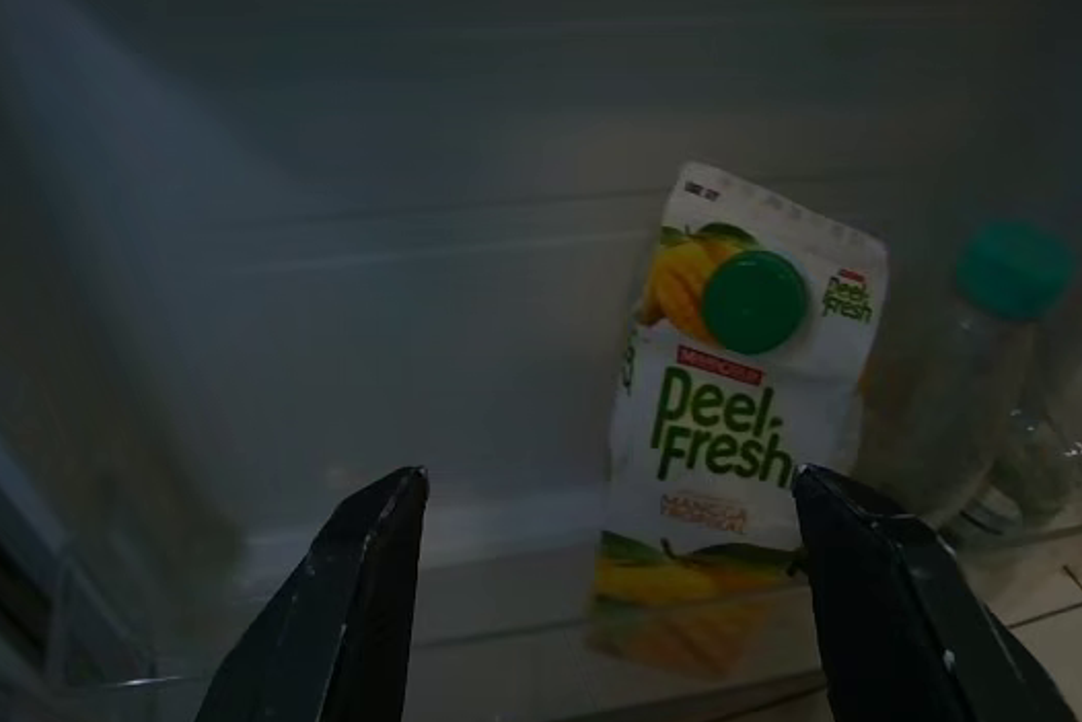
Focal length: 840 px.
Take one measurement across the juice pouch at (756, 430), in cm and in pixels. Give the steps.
Physical size ≈ 6.9 cm
Opposite edges: (615, 403), (857, 451)
Apparent size = sqrt((857 - 615)^2 + (451 - 403)^2) = 247 px
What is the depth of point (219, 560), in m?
0.352
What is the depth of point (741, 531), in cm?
25.4
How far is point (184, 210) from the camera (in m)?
0.244
